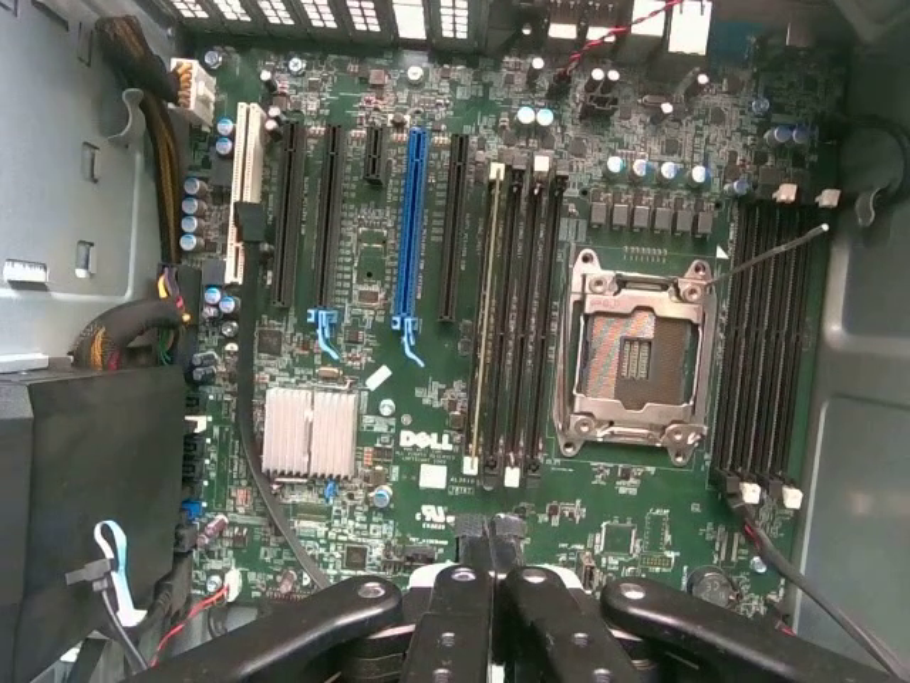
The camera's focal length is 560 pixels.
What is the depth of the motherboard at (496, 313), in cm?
28.0
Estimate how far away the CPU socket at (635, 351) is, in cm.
27.3
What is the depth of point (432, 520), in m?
0.285
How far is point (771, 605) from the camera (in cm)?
28.5
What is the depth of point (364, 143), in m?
0.277
